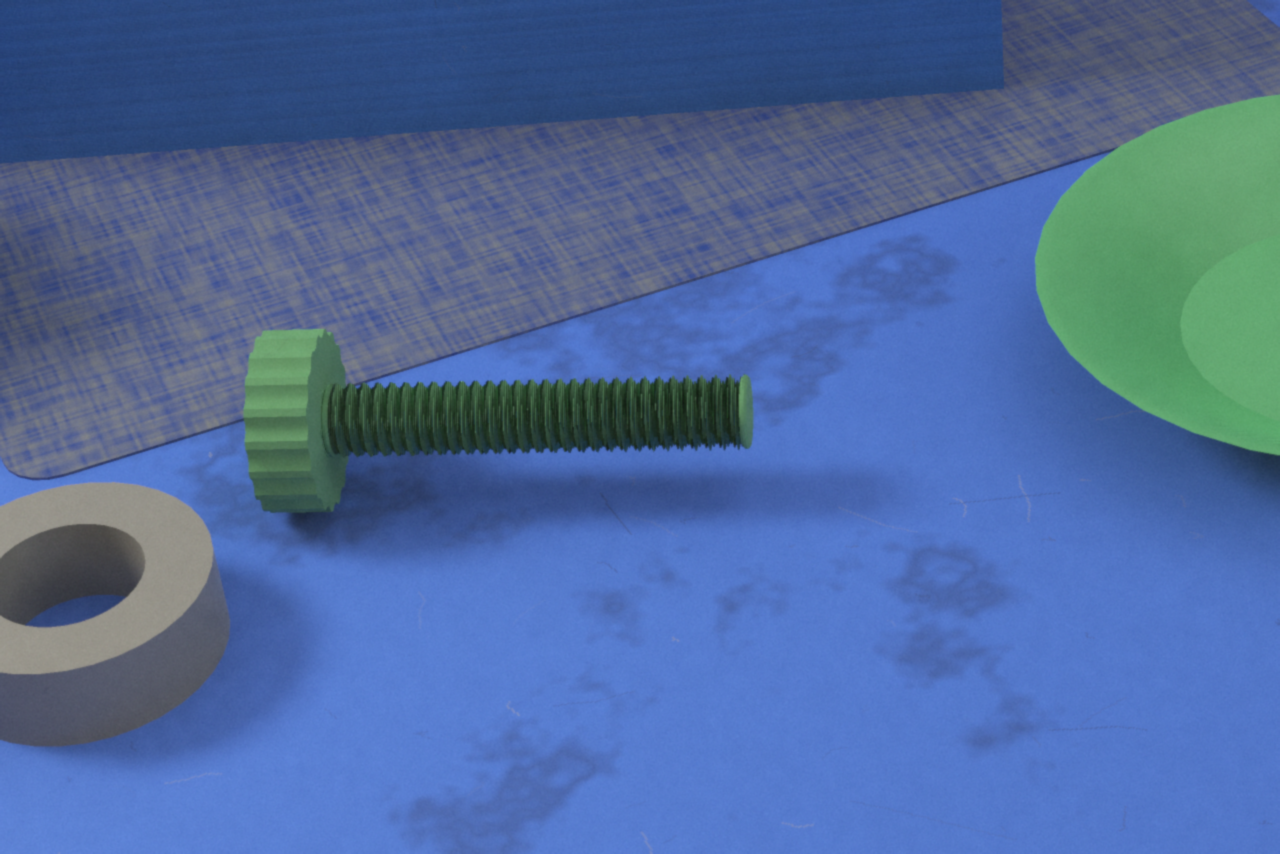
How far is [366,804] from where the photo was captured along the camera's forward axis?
0.577 m

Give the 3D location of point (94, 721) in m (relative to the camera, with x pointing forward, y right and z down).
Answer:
(0.596, -0.106, 0.057)

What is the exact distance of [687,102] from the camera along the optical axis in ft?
2.497

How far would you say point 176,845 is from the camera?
0.574 m

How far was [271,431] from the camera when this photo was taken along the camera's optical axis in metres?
0.627

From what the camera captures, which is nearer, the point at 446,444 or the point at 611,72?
the point at 446,444

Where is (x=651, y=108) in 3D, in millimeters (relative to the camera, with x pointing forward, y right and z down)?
(762, 3, -79)

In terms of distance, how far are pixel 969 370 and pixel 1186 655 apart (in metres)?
0.103

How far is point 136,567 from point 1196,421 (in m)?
0.216

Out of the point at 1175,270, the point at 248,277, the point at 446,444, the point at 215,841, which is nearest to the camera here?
the point at 215,841

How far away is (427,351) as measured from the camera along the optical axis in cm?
69.2

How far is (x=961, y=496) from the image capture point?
2.076ft

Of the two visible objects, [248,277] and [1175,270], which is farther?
[248,277]

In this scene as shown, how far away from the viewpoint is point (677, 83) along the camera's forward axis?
758 mm

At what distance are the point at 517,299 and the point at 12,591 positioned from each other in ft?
0.469

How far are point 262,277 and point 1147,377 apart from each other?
21.4 cm

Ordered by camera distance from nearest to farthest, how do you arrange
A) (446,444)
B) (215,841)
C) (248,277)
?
(215,841) < (446,444) < (248,277)

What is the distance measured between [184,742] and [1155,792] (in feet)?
0.611

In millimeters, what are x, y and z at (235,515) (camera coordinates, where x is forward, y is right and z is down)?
(652, -86, 19)

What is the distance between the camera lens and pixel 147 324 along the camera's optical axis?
71.2cm

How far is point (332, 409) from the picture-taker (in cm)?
63.6

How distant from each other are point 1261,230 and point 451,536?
0.649ft
